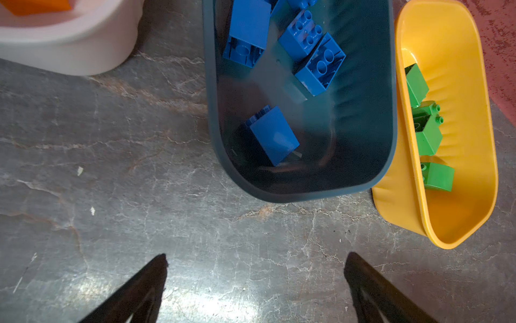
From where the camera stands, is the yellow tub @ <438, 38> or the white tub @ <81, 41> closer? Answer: Closer: the white tub
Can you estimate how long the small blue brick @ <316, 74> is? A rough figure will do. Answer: Probably 0.05 meters.
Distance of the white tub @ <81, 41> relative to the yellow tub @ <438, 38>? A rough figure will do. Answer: I'd say 0.37 meters.
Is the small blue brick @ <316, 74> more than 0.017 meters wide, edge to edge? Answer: Yes.
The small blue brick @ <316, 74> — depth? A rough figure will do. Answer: It's about 0.19 meters away.
